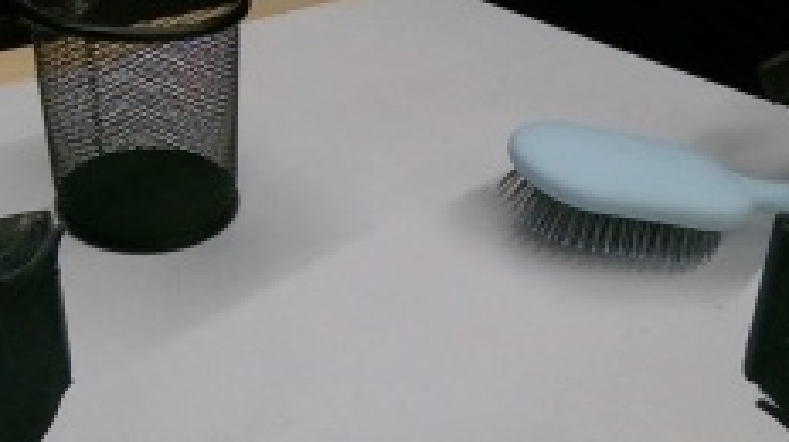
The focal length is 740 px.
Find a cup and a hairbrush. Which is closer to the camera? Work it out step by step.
Cup: pixel (134, 110), depth ≈ 27.9 cm
Hairbrush: pixel (641, 175), depth ≈ 34.0 cm
Depths: 27.9 < 34.0
Closer to the camera: cup
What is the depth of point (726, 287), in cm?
34.3
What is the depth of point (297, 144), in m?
0.412
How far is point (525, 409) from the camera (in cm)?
26.6
